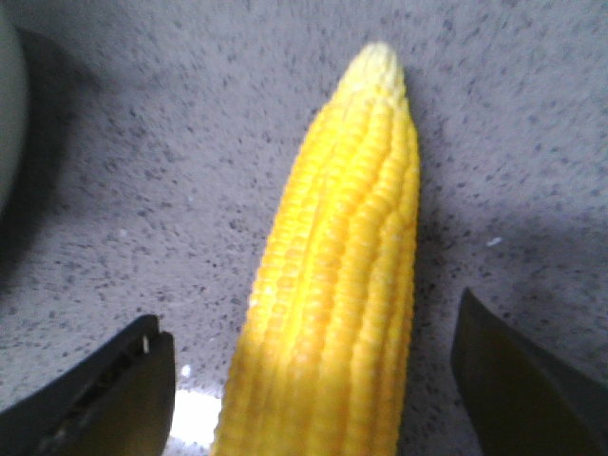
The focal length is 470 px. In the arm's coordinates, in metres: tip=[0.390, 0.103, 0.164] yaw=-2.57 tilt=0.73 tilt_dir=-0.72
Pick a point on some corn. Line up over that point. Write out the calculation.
Corn: pixel (342, 267)
Going straight down, the gripper lands at: (320, 347)
Gap right in the image ≈ 0.006 m
Gap up in the image ≈ 0.021 m
Image right, in the arm's axes = (cos(yaw), sin(yaw)) = (cos(-2.57), sin(-2.57)) = (-0.841, -0.541)
Image up, in the arm's axes = (-sin(yaw), cos(yaw)) = (0.541, -0.841)
Move = gap right × image right + gap up × image up = 0.006 × (-0.841, -0.541) + 0.021 × (0.541, -0.841) = (0.006, -0.021) m
Target = tip + move = (0.390, 0.103) + (0.006, -0.021) = (0.396, 0.082) m
Distance to move = √(0.006² + (-0.021)²) = 0.022 m
Lined up to begin with (within 0.02 m)? 0.022 ≥ 0.02, so no
